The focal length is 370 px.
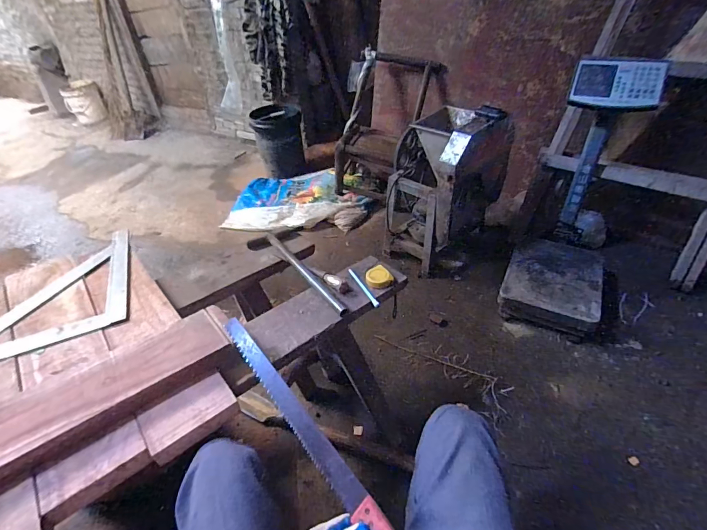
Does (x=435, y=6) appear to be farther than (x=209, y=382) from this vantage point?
Yes

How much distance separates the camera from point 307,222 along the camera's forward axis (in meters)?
1.923

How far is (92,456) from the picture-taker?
1.764ft

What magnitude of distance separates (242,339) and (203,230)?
5.141 feet

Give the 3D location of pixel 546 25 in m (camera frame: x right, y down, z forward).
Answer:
(0.801, -0.993, 1.534)

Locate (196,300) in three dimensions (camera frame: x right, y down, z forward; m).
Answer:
(-0.362, 0.082, 0.852)

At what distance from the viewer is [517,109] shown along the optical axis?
171.2 cm

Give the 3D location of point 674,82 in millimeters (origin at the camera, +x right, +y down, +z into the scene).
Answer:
(1171, -667, 1350)

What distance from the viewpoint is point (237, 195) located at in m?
2.194

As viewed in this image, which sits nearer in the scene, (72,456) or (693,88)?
(72,456)

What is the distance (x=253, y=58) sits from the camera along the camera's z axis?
234.7cm

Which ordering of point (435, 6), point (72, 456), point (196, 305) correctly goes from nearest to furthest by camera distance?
point (72, 456) < point (196, 305) < point (435, 6)

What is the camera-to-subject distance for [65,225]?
2.145 meters

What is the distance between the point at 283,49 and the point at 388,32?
71.9 centimetres

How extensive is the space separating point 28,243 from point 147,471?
5.873 ft

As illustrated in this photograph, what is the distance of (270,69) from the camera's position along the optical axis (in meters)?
2.320

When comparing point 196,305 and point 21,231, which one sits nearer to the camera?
point 196,305

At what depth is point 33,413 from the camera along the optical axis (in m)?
0.552

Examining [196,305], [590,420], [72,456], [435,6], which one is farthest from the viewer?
[435,6]

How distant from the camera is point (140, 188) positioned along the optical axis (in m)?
2.486

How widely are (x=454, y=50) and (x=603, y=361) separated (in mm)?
1505

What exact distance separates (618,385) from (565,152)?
88.3 centimetres

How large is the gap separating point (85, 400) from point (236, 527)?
0.309m
